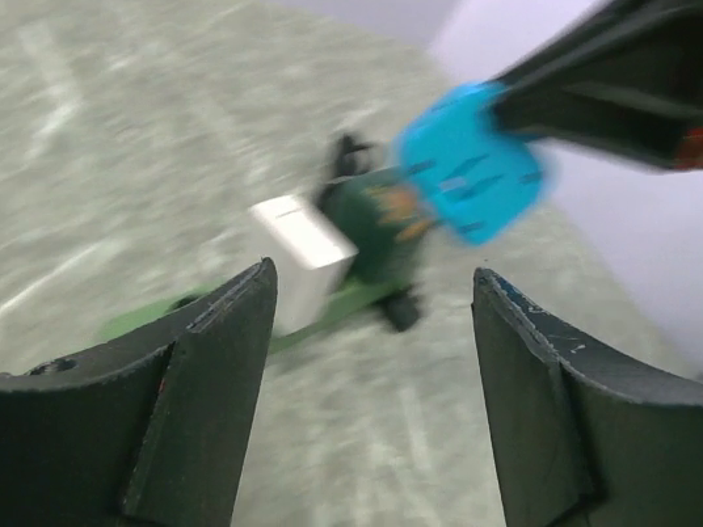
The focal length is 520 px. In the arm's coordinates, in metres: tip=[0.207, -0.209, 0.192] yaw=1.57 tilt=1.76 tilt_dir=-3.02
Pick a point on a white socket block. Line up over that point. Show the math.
White socket block: at (312, 254)
Where the gripper would land: (168, 505)
Offset right in the image ~ 0.011 m
Offset up in the image ~ 0.094 m
Image right, in the arm's axes = (cos(yaw), sin(yaw)) = (cos(1.57), sin(1.57)) = (0.001, 1.000)
Image up, in the arm's axes = (-sin(yaw), cos(yaw)) = (-1.000, 0.001)
Move = offset right * image right + offset up * image up = 0.011 * (0.001, 1.000) + 0.094 * (-1.000, 0.001) = (-0.094, 0.011) m
Target = tip + move = (0.207, -0.209) + (-0.094, 0.011) = (0.113, -0.198) m
Distance to move = sqrt((-0.094)**2 + 0.011**2) = 0.095 m
Lined up before moving (within 0.02 m)? 0.095 >= 0.02, so no
